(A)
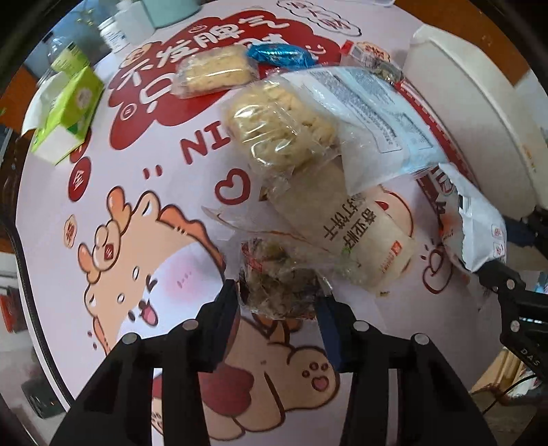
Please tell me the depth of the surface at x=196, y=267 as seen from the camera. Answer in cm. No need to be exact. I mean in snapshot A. 15 centimeters
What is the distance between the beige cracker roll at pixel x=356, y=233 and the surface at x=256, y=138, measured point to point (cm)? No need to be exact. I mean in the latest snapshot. 9 centimeters
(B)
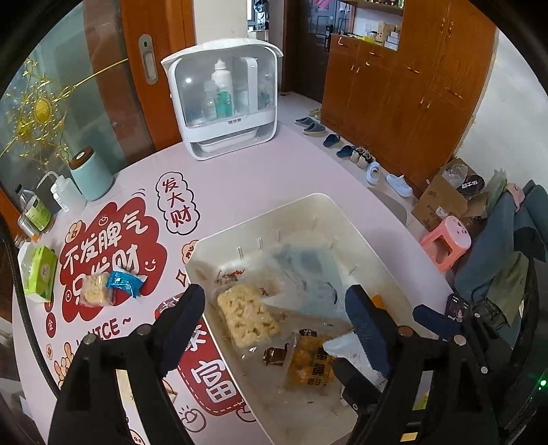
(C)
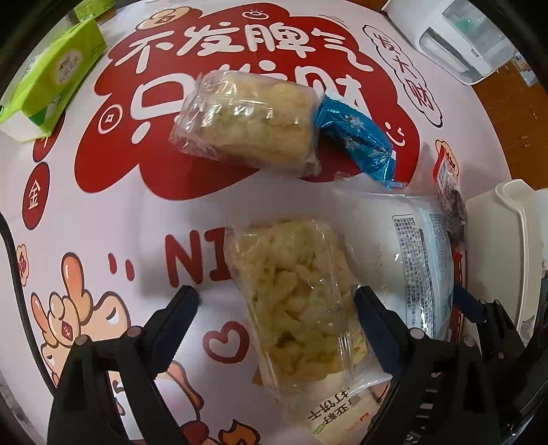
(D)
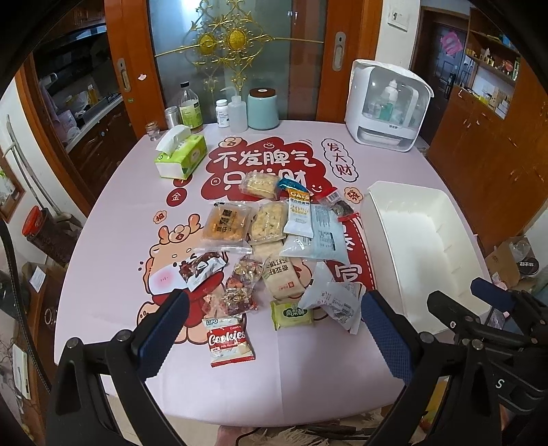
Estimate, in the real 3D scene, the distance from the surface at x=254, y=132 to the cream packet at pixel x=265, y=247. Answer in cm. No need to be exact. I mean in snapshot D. 46 centimeters
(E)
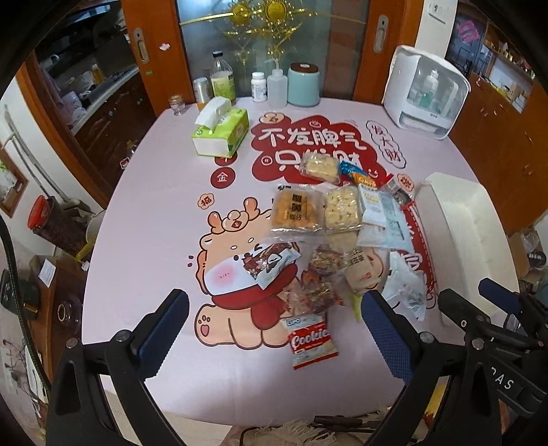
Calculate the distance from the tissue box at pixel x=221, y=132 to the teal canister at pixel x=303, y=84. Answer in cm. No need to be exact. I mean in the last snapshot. 32 centimeters
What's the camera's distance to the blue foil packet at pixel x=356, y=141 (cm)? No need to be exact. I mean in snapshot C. 12 centimeters
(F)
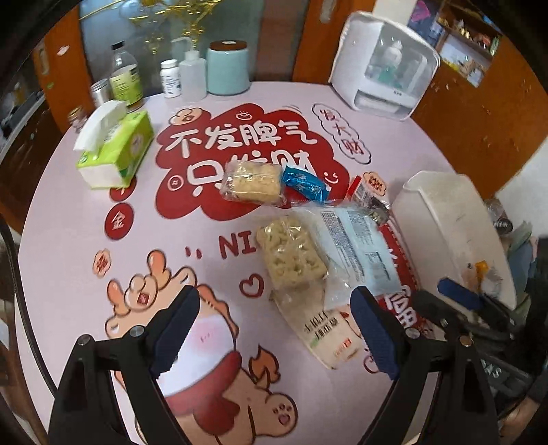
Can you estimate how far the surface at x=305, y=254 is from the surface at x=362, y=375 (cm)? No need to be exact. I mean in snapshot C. 9 centimeters
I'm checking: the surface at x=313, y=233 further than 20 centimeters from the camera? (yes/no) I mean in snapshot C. no
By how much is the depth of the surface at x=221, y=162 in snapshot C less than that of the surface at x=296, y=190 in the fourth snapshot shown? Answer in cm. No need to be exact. 30 centimeters
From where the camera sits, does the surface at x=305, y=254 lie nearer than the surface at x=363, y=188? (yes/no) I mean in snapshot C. yes
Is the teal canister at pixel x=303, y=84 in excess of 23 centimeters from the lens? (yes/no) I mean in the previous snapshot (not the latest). yes
